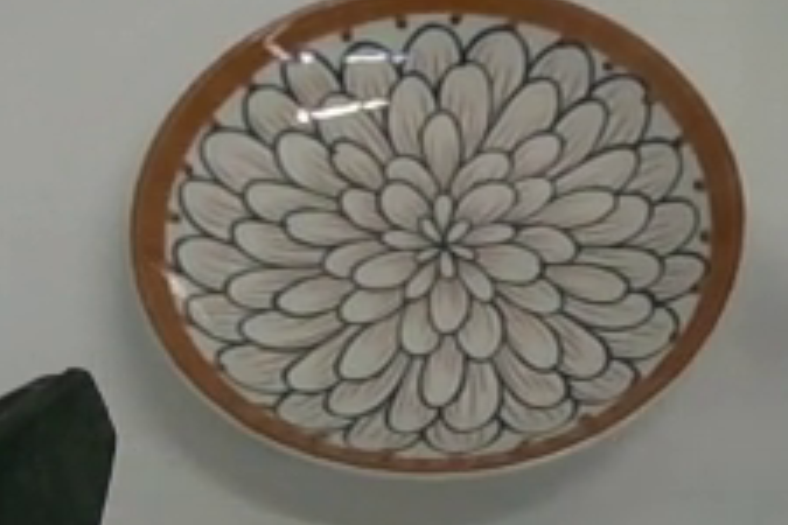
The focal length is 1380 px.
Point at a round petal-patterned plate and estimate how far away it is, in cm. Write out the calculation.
Position in the image: (436, 222)
Edge pixels: (131, 227), (740, 227)
Size in pixels = 740 − 131 = 609 px
Real size ≈ 20.2 cm
Distance = focal length × real size / size in pixels = 1380 × 20.2 / 609 = 45.8 cm
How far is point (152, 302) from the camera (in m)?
0.435
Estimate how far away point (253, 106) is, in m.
0.498
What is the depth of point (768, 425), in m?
0.456
